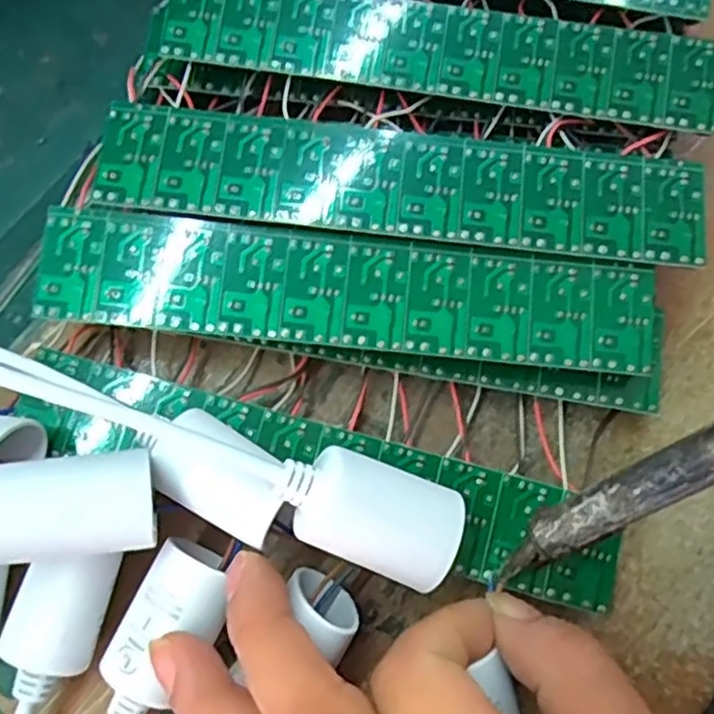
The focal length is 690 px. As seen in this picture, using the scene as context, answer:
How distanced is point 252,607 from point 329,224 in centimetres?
12.1

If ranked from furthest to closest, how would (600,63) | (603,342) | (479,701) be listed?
(600,63), (603,342), (479,701)

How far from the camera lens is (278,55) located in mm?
250

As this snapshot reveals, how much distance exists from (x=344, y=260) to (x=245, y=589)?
4.25 inches

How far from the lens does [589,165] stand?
0.234 metres

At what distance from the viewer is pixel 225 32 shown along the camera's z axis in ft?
0.822

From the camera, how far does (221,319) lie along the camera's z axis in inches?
8.88

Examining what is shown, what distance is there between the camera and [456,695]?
16.6 centimetres

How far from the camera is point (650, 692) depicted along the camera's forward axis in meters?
0.225

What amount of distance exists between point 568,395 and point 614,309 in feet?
0.107

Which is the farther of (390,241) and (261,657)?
(390,241)

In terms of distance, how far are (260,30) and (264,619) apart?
7.94 inches

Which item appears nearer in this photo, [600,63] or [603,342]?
[603,342]

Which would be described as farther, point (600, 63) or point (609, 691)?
point (600, 63)

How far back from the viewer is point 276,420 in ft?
0.757

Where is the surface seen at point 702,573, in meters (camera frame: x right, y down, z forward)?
(0.118, 0.074, 0.235)

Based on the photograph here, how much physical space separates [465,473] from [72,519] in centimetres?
12.0

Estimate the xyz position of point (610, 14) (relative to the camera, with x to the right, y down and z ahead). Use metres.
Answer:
(0.094, -0.127, 0.255)

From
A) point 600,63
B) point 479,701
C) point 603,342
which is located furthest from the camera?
point 600,63

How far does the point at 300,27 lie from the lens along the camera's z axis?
0.251m

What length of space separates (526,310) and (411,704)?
125 millimetres

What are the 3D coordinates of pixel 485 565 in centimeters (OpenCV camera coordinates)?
(4.1, 6.7, 22.0)

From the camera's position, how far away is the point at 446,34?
249 mm
